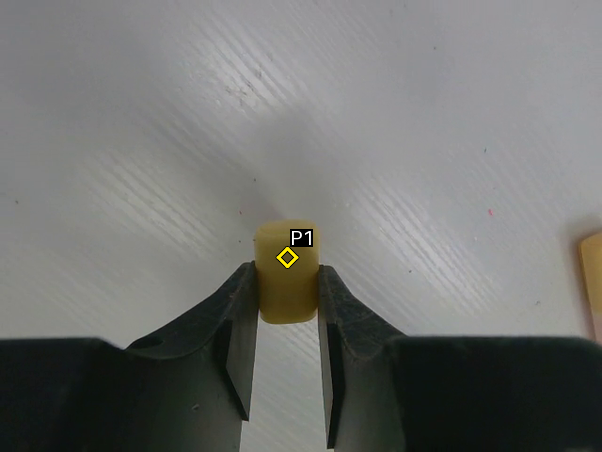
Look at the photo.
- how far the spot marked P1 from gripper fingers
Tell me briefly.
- roughly 1.7 centimetres
